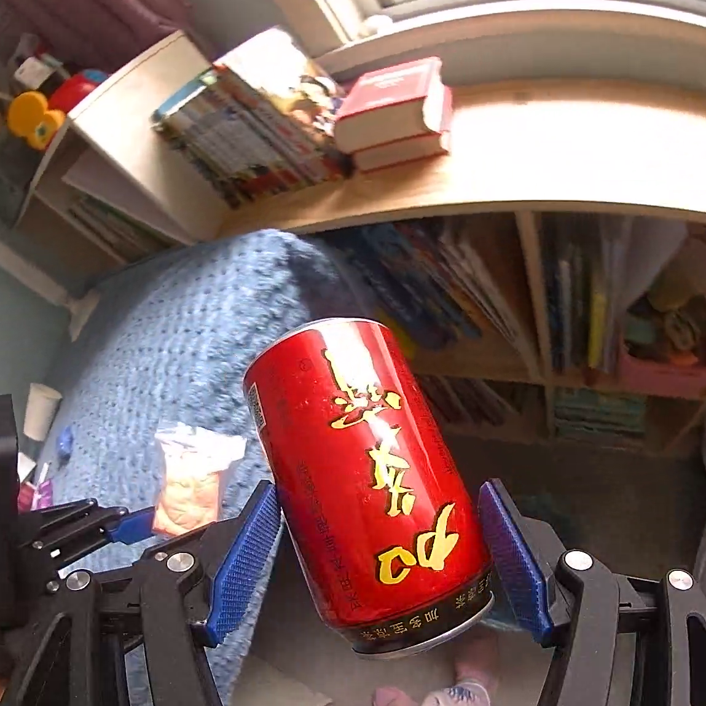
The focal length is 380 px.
- tilted red drink can (x, y): <368, 478>
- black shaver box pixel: Not found.
